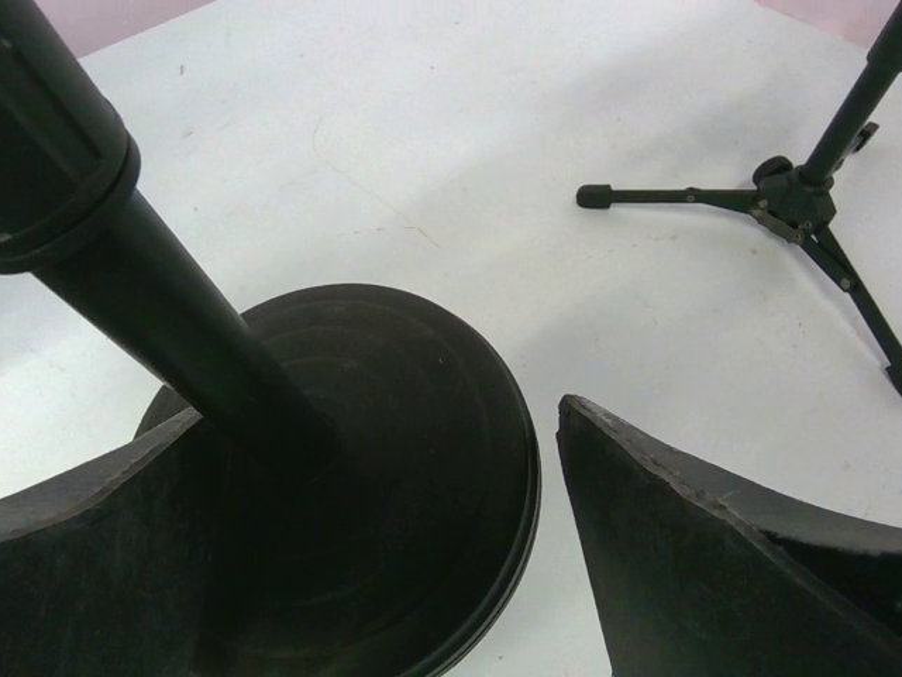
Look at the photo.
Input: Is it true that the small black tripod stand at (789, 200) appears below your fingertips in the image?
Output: No.
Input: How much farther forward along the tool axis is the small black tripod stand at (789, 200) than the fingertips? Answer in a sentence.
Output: The axial distance from the jaws to the small black tripod stand is 20.1 cm.
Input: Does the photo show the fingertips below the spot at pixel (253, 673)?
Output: No.
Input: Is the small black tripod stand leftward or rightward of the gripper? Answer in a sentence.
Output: The lateral correction needed for the small black tripod stand is to the right.
